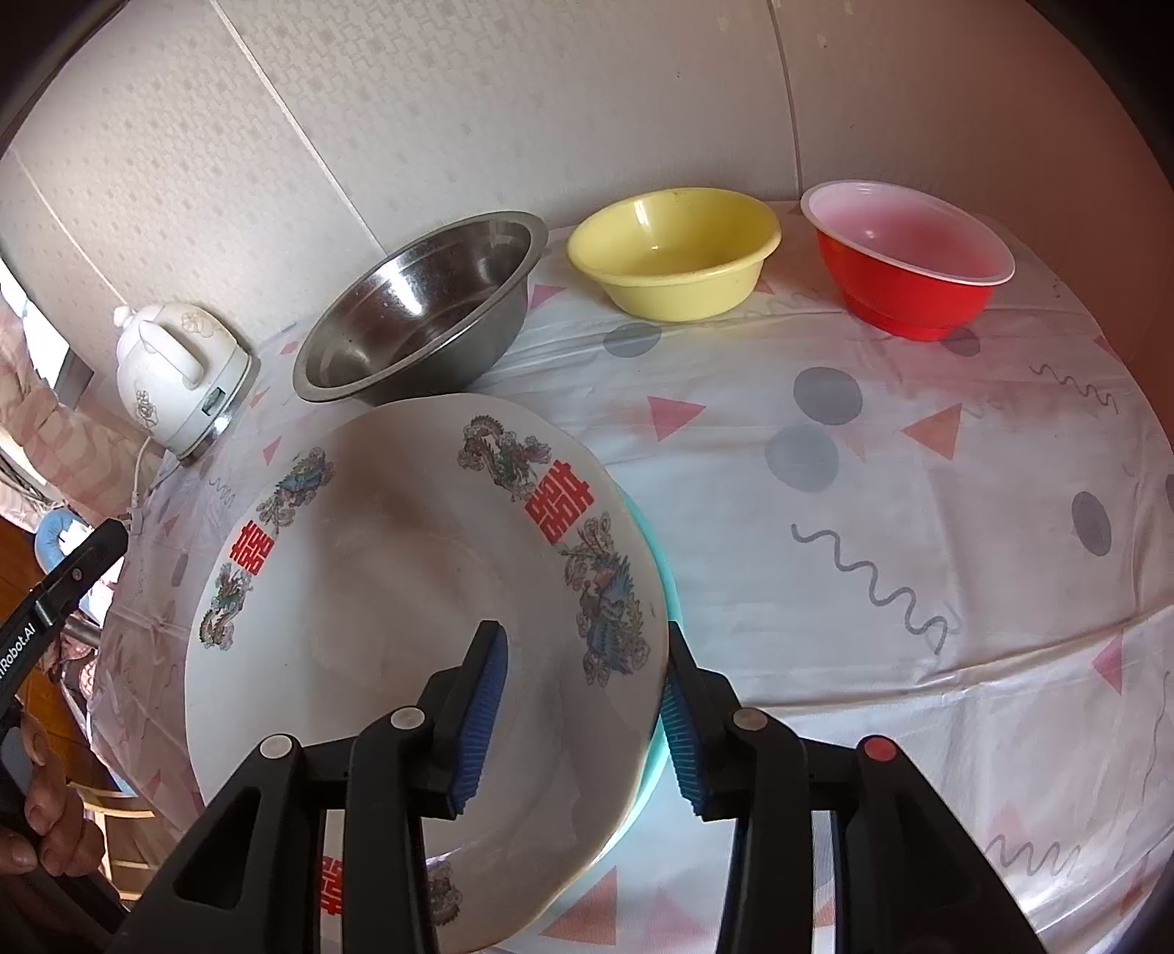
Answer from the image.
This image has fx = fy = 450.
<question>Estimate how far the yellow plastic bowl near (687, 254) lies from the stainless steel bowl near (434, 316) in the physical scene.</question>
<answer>approximately 0.183 metres</answer>
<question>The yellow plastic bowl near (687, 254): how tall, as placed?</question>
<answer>approximately 0.038 metres</answer>
